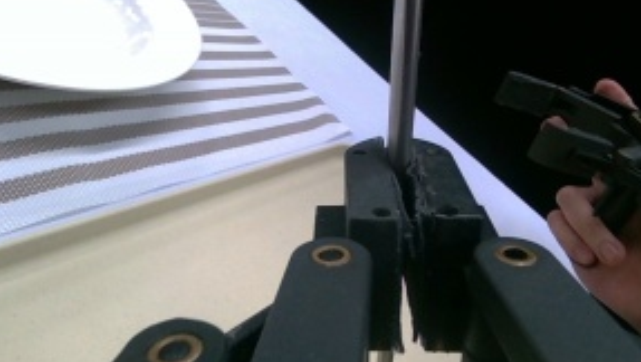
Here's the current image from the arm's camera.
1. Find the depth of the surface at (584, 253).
33.2 centimeters
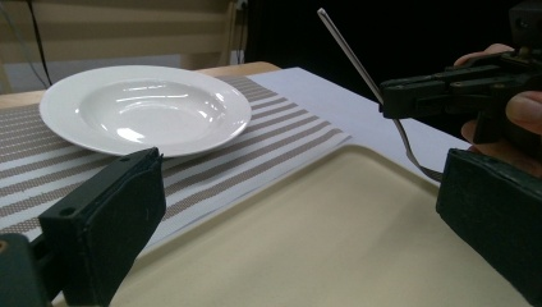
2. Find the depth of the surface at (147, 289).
17.4 centimeters
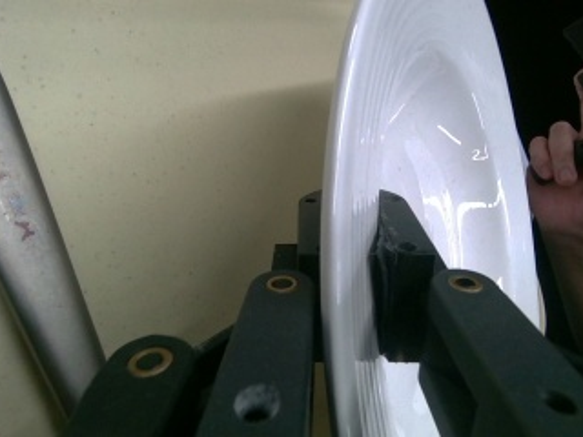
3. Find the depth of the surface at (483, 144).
19.2 centimeters
